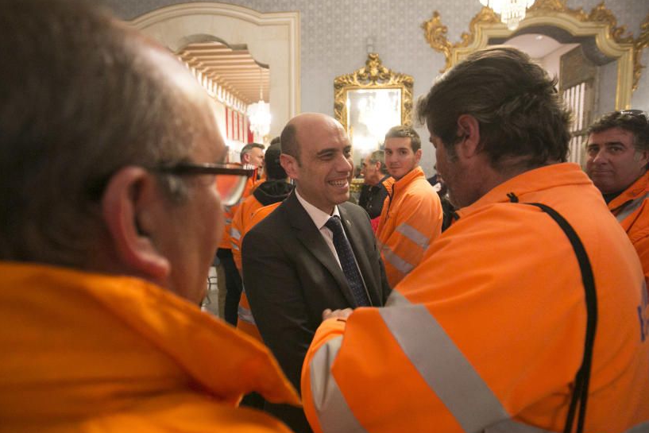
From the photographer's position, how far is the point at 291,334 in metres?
1.58

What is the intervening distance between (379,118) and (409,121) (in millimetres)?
460

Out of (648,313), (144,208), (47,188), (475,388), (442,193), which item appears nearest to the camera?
(47,188)

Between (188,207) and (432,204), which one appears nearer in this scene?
(188,207)

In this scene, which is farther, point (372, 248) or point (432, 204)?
point (432, 204)

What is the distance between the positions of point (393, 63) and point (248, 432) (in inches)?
254

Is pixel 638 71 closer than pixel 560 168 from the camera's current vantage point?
No

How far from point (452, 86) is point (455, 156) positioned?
0.65ft

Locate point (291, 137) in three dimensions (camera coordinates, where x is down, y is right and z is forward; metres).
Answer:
(-0.42, -0.17, 2.17)

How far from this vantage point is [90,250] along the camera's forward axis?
1.47ft

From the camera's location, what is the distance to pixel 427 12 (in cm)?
618

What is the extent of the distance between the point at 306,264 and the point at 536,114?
3.20 ft

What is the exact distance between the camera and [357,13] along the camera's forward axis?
6.25m

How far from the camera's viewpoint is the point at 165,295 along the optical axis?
0.44 metres

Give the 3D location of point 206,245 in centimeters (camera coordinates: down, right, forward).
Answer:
(4, -17, 59)

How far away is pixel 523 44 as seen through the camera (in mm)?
9250

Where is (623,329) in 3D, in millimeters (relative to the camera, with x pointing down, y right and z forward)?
(229, 608, 844)

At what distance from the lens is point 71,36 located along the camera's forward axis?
1.39ft

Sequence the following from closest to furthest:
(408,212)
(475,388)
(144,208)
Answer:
(144,208), (475,388), (408,212)

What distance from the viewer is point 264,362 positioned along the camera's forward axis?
0.55 metres

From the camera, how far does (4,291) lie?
0.37m

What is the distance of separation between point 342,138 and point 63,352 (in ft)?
6.24

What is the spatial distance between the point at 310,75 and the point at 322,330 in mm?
5930
